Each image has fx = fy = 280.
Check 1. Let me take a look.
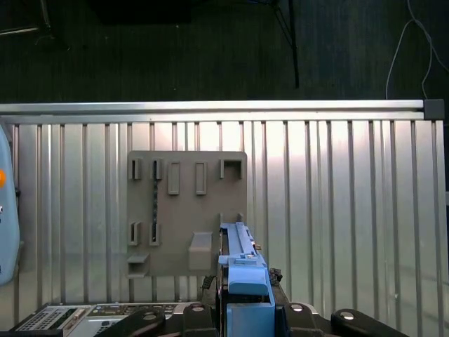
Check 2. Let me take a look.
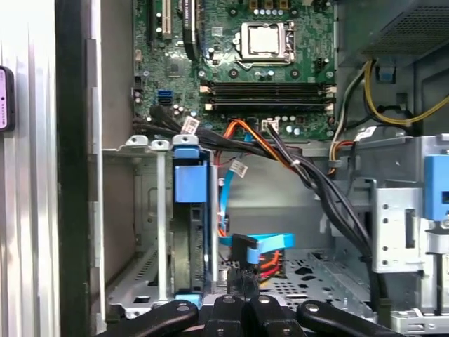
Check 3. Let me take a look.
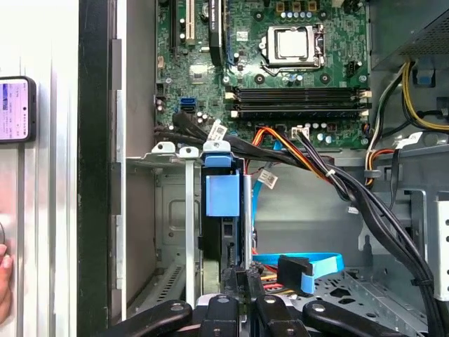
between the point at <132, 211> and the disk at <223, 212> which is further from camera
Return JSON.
{"answer": "point at <132, 211>"}
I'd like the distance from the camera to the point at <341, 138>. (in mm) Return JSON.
{"answer_mm": 316}
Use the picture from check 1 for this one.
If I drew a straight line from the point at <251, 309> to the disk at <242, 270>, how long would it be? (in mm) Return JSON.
{"answer_mm": 18}
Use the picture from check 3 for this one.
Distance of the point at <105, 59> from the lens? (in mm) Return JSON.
{"answer_mm": 163}
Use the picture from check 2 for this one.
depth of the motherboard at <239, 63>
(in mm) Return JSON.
{"answer_mm": 333}
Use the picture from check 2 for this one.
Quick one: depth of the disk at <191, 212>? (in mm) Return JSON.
{"answer_mm": 202}
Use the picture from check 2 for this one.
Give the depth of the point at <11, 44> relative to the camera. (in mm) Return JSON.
{"answer_mm": 343}
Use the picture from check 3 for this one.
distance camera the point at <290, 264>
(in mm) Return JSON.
{"answer_mm": 138}
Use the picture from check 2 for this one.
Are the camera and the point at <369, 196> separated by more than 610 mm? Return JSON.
{"answer": false}
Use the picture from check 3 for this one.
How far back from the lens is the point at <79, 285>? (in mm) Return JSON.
{"answer_mm": 159}
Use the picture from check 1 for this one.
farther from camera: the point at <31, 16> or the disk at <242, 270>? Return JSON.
{"answer": "point at <31, 16>"}
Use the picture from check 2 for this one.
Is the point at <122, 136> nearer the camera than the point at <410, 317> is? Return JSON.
{"answer": false}
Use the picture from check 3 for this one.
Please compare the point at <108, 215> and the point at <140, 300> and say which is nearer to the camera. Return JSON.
{"answer": "point at <108, 215>"}
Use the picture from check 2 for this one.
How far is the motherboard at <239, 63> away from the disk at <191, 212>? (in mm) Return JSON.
{"answer_mm": 210}
